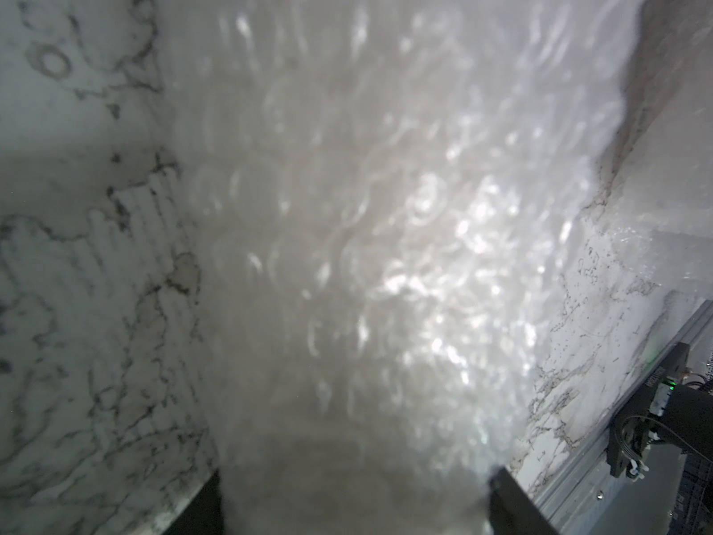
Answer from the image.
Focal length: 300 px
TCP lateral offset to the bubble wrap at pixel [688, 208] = 0.188 m to the right.
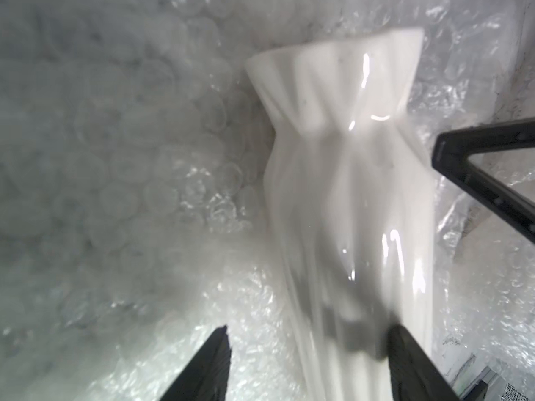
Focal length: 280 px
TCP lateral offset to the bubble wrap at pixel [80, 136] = 0.056 m to the left.
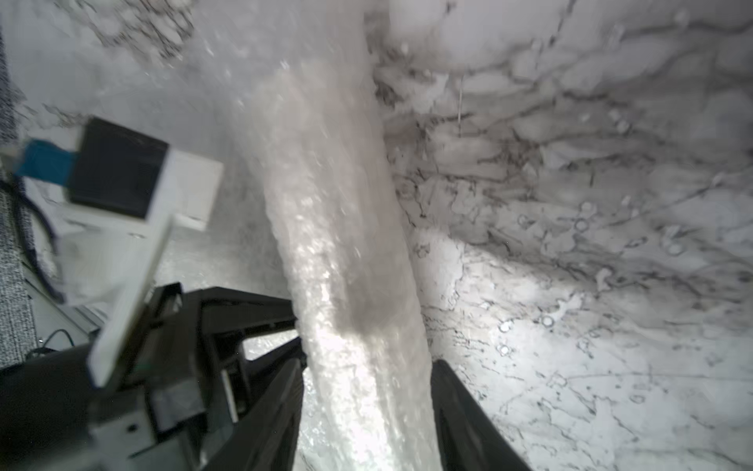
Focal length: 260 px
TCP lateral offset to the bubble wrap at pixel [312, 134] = 0.025 m to the left.
